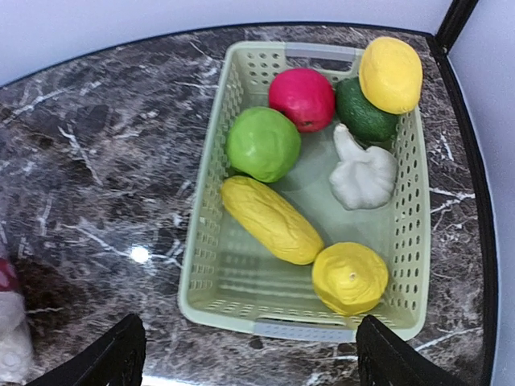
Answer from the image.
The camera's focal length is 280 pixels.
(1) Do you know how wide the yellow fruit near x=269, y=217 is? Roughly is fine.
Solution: Around 48mm.
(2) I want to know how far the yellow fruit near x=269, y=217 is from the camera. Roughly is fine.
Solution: Around 259mm.
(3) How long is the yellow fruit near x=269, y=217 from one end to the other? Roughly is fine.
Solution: Around 118mm.
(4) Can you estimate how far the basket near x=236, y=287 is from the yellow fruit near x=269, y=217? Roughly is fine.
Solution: Around 91mm.
